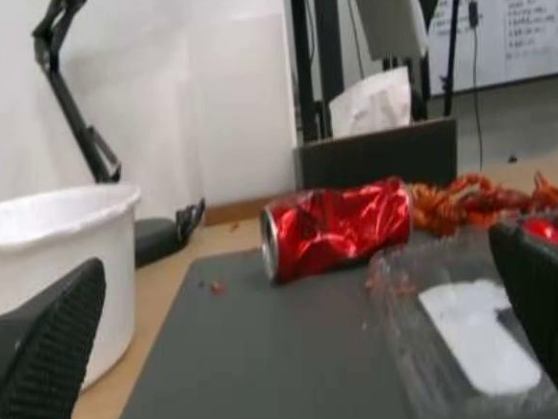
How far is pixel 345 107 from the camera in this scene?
2.417ft

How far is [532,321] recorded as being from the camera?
105 millimetres

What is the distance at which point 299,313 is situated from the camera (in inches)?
14.92

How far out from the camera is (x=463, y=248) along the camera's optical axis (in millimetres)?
394

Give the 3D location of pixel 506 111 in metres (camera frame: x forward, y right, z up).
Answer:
(2.708, 1.292, 0.419)

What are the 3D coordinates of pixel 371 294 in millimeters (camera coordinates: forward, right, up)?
(371, 73, -51)

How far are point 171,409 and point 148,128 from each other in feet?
1.778

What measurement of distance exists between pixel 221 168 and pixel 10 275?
0.493 metres

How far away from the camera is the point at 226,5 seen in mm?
744

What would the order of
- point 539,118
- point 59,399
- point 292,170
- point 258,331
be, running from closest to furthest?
1. point 59,399
2. point 258,331
3. point 292,170
4. point 539,118

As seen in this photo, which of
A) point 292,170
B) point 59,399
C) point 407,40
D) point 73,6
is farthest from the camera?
point 407,40

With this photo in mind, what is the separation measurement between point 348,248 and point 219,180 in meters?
0.352

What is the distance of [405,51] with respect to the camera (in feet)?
4.433

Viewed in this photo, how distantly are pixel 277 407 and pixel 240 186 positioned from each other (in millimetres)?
496

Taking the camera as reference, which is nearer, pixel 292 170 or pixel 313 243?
pixel 313 243

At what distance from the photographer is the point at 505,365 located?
10.06 inches

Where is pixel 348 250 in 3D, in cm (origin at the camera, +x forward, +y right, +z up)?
(44.2, 6.5, -3.0)

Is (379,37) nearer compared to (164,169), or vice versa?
(164,169)

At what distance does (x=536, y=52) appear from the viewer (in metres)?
2.512

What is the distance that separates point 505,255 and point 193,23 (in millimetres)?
701

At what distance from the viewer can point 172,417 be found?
278mm

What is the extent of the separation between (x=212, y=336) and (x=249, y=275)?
12.4 cm

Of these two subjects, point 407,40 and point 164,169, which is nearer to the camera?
point 164,169
